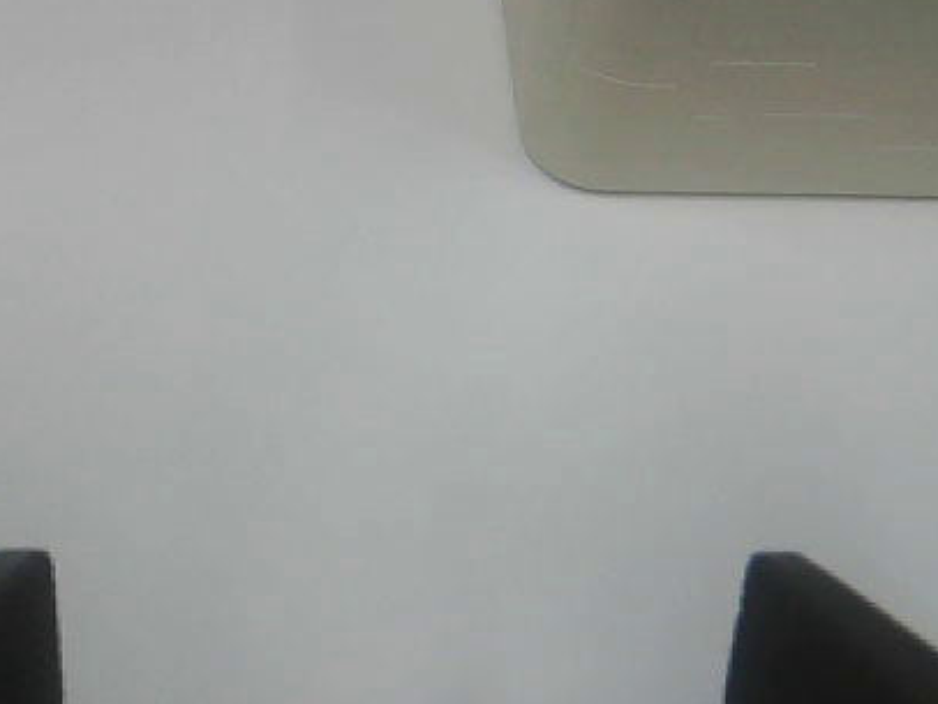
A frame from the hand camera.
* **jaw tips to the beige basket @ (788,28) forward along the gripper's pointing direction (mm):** 281
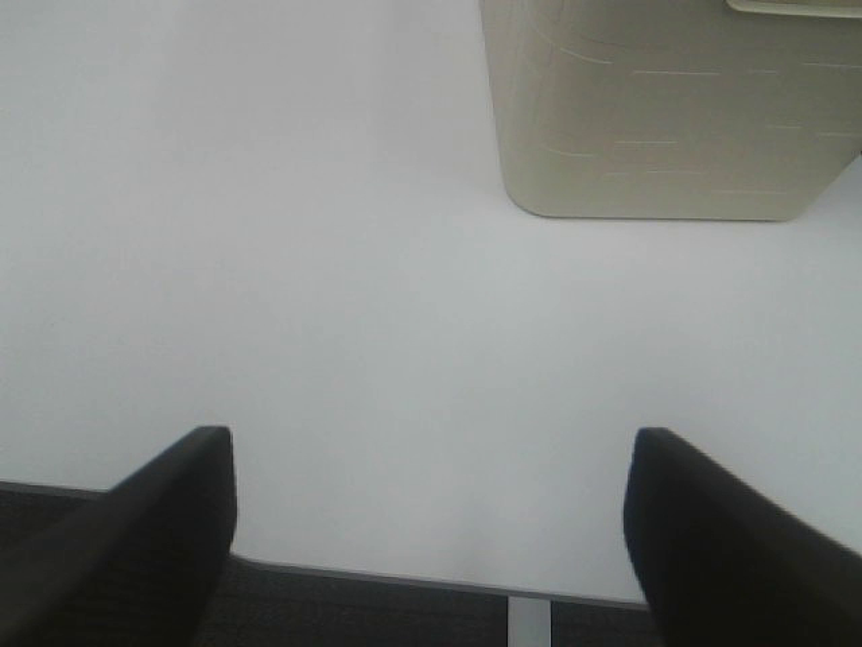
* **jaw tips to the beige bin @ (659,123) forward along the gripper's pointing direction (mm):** 282
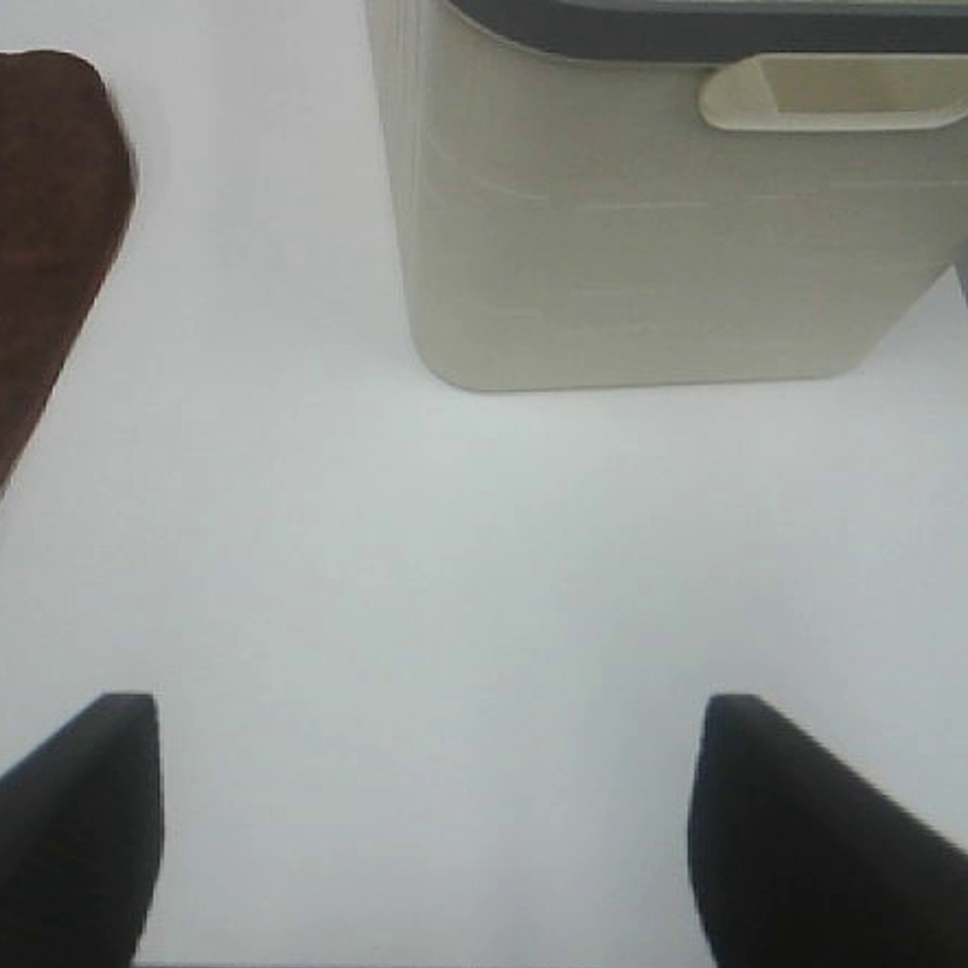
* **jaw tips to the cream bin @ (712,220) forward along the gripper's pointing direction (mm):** 282
